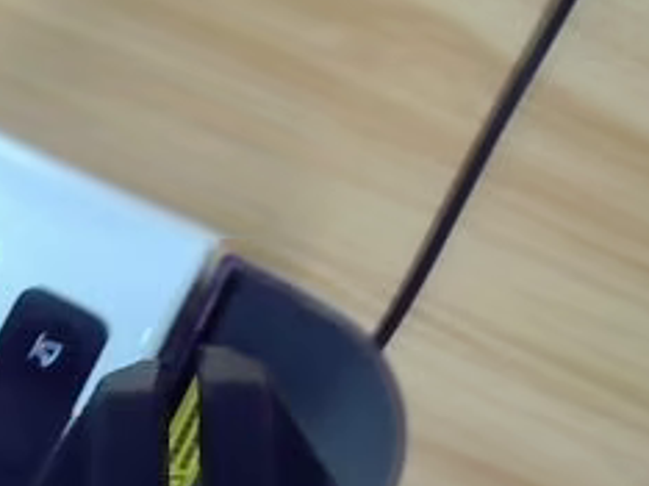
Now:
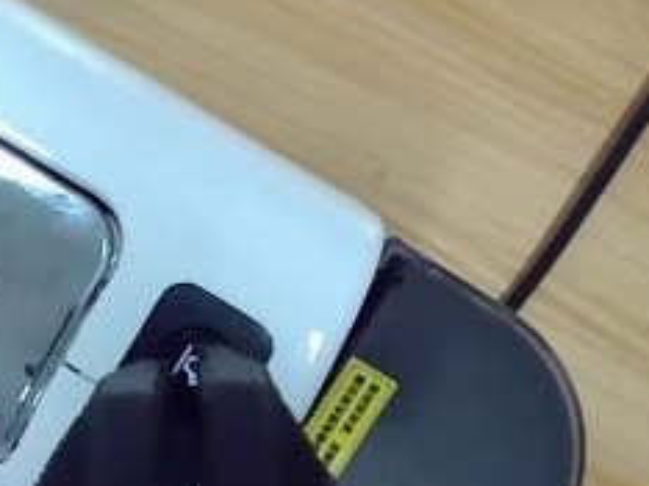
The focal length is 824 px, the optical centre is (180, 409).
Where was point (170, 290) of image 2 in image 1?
[24, 293]
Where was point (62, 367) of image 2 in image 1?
out of view
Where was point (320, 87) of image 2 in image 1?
[205, 149]
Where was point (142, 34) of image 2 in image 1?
[47, 114]
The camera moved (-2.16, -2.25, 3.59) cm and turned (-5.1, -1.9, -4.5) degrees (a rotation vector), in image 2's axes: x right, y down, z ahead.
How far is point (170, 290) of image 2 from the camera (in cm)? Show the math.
Match in image 1: (24, 293)
Lens distortion: small
Corrected for the turn = (24, 293) rotated by (5.1, 1.9, 4.5) degrees = (62, 207)
Shift in x = 62 - 170 = -108 px
Pixels from centre = 62 - 180 = -118 px
Depth = (focal length · move right - pixels from centre · move ahead) / shift = (824 · (-2.16) - (-118) · 3.59) / (-108) = (-1779.84 - (-423.62)) / (-108) = -1356.22 / (-108) = 12.6 cm
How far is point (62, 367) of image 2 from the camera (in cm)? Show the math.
Match in image 1: out of view, so can't triangulate
Depth ≈ 13.5 cm
